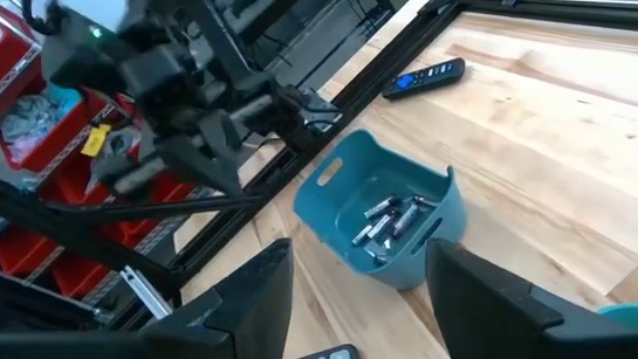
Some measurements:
For this photo, is the spot at x=7, y=283 or the spot at x=368, y=108 closer to the camera?
a. the spot at x=7, y=283
b. the spot at x=368, y=108
=> b. the spot at x=368, y=108
The spot at x=323, y=312 is how far from the camera?
a. 18.4 centimetres
b. 75.9 centimetres
c. 47.3 centimetres
d. 29.5 centimetres
=> c. 47.3 centimetres
Depth to the spot at x=179, y=313, please.
a. 6.3 centimetres
b. 16.2 centimetres
c. 3.9 centimetres
d. 10.1 centimetres
=> a. 6.3 centimetres
Would you say the spot at x=350, y=8 or the spot at x=420, y=50 is farther from the camera?
a. the spot at x=420, y=50
b. the spot at x=350, y=8
=> b. the spot at x=350, y=8
What is the distance between the camera and the spot at x=164, y=133?
a. 6.5 centimetres
b. 35.3 centimetres
c. 20.1 centimetres
d. 11.4 centimetres
=> b. 35.3 centimetres
